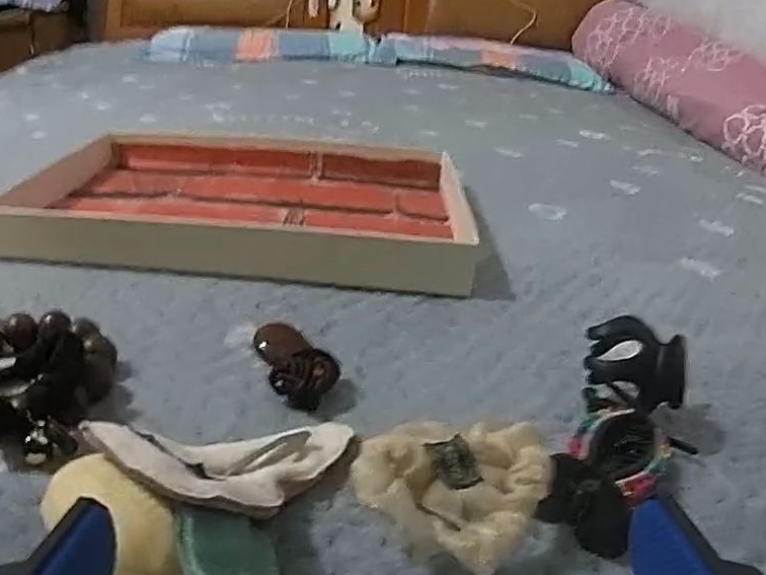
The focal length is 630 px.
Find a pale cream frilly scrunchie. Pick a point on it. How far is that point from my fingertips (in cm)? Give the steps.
Where the fingertips would meet: at (375, 487), depth ≈ 12.9 cm
Pale cream frilly scrunchie: at (477, 525), depth ≈ 17.5 cm
Ahead = object depth − fingertip depth = 17.5 − 12.9 = 4.6 cm
Right of the fingertips ≈ 3.1 cm
Down from the fingertips ≈ 2.6 cm
Straight-line distance = √(ahead² + right² + down²) = √(4.6² + 3.1² + 2.6²) = 6.1 cm
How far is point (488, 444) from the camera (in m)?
0.212
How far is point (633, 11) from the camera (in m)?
1.587
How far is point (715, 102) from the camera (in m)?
1.019
